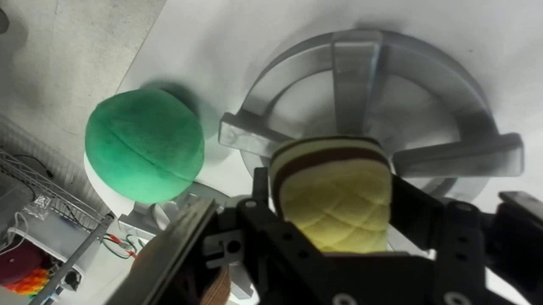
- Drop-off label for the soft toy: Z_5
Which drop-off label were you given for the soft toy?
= Z_5
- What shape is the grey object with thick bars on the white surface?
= Round, like a ring
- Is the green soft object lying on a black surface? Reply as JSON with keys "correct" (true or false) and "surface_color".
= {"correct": false, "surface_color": "white"}
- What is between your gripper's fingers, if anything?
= A yellow and brown soft toy
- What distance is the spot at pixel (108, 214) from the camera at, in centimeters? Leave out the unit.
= 112.0
